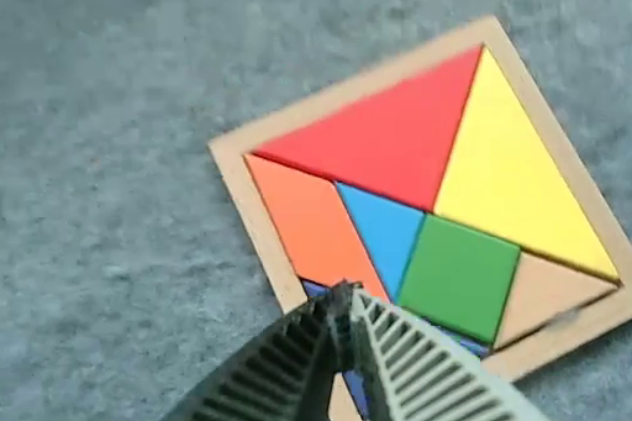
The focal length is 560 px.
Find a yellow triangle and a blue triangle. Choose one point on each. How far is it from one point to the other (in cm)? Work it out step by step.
Yellow triangle: at (503, 187), depth ≈ 19.8 cm
Blue triangle: at (388, 224), depth ≈ 19.3 cm
Difference in the image plane ≈ 4.3 cm
Depth difference = 19.8 - 19.3 = 0.5 cm
Distance = √(difference in the image plane² + depth difference²) = √(4.3² + 0.5²) = 4.3 cm
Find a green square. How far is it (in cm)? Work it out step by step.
Location: (459, 273)
Edges: (410, 262), (506, 295)
Apparent span = √((506 - 410)² + (295 - 262)²) = 102 px
Physical span ≈ 3.4 cm
Depth = focal length × physical span / apparent span = 560 × 3.4 / 102 = 18.7 cm
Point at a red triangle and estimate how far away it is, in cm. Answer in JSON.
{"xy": [385, 143], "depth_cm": 20.0}
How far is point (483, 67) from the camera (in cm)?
20.8
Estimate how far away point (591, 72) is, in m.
0.22
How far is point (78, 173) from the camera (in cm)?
20.6
